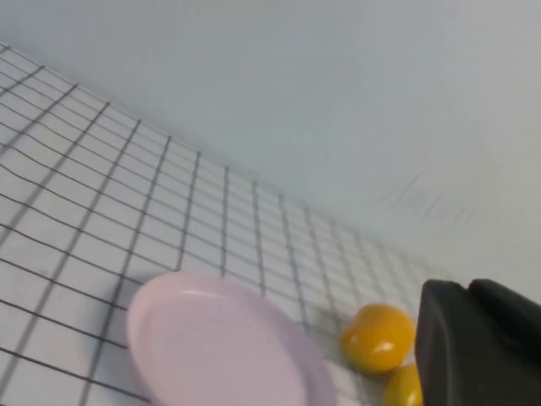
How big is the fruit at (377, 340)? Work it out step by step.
True size ≈ 7.5 cm
Opposite edges: (357, 368), (400, 310)
Size in pixels = √((400 - 357)² + (368 - 310)²) = 72 px
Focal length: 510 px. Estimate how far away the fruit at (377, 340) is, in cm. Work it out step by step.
Depth = focal length · true size / size in pixels = 510 · 7.5 / 72 = 53.1 cm
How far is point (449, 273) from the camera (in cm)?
92.5
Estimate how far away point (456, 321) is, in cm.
8.9
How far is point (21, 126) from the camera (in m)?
0.547
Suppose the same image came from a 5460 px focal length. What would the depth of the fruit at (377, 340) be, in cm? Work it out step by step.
Depth = focal length · true size / size in pixels = 5460 · 7.5 / 72 = 568.8 cm
